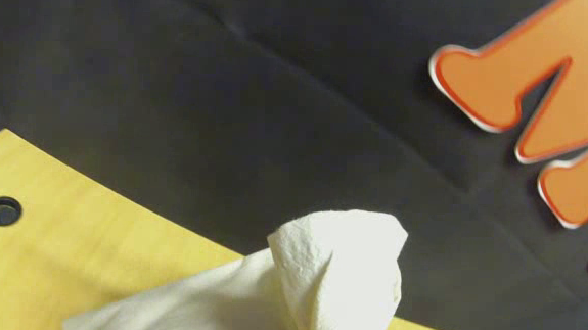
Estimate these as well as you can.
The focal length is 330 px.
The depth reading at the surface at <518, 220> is 0.362 m.
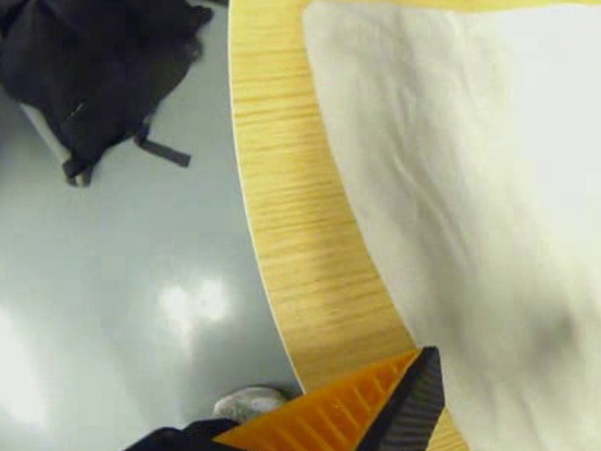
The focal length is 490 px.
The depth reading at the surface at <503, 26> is 0.207 m.
